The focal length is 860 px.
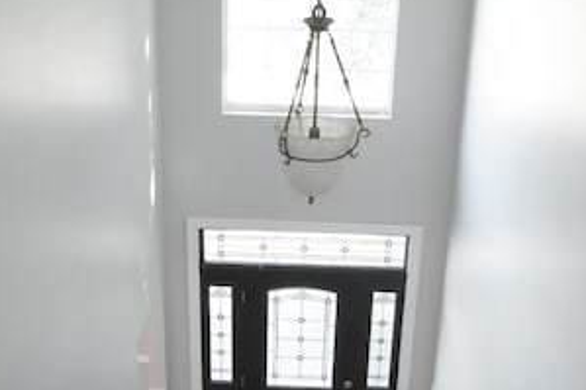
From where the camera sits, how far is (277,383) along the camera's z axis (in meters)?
7.38

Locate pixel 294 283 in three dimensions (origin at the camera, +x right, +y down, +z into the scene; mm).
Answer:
(12, 714, 6960)

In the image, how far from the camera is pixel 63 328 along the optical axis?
12.5 ft

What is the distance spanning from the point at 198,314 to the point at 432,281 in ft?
6.22

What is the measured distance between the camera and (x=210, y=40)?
614cm

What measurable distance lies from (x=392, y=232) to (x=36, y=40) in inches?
153

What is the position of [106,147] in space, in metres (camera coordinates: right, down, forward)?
(-1.00, -0.25, 4.56)

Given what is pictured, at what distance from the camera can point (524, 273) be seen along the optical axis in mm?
4214

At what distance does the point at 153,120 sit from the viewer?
20.0ft

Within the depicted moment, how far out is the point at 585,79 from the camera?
11.2 feet

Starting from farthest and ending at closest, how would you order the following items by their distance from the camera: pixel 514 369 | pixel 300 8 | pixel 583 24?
1. pixel 300 8
2. pixel 514 369
3. pixel 583 24

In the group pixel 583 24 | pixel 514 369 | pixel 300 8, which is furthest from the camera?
pixel 300 8

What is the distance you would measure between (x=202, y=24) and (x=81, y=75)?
224 cm

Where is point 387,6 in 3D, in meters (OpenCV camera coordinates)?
(0.68, -1.37, 6.24)

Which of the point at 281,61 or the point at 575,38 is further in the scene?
the point at 281,61

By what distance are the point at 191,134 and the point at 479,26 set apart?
2206mm

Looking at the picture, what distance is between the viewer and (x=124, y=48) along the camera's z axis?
496cm

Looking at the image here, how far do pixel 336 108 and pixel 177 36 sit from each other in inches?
51.3

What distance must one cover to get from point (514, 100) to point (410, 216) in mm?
2131

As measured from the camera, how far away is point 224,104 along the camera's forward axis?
6.37m

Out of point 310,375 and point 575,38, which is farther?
point 310,375

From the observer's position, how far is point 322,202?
6570mm

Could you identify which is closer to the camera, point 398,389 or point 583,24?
point 583,24
